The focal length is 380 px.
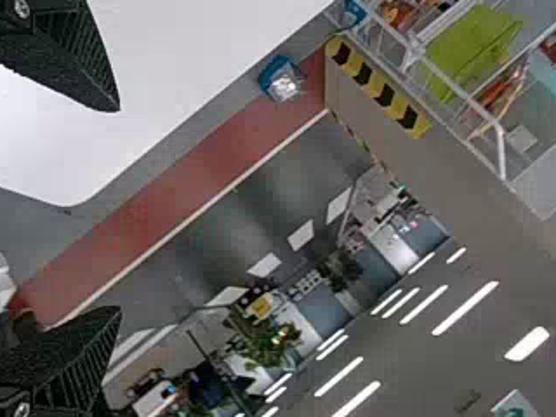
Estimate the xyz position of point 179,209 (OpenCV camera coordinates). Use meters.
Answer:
(-0.727, 0.007, 2.778)

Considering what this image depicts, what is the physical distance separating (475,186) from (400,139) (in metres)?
0.525

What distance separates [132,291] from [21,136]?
3.382m

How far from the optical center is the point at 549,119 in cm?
204.3

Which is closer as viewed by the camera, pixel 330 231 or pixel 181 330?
pixel 181 330

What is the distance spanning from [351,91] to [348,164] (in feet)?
9.660

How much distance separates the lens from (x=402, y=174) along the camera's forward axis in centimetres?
265.3

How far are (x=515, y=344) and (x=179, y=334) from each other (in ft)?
16.122

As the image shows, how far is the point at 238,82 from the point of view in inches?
79.35

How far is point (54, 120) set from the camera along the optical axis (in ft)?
1.305

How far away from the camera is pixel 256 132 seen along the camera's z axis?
263.2 centimetres

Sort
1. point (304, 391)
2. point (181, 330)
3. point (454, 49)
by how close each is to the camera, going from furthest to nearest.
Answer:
point (304, 391), point (181, 330), point (454, 49)

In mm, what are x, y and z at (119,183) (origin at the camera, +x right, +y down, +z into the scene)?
(-852, -135, 2002)

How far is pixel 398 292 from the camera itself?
11550mm

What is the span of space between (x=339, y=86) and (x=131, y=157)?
2.218 meters

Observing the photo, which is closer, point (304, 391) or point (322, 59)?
point (322, 59)

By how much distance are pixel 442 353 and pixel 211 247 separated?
3379mm

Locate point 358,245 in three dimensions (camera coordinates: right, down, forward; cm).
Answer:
(283.2, 131.5, 1332.7)

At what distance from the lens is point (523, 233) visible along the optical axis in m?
1.939

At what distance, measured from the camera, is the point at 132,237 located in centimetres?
262.5

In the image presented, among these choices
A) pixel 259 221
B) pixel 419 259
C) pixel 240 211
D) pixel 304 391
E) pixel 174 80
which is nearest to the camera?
pixel 174 80

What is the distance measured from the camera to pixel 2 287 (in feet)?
5.546
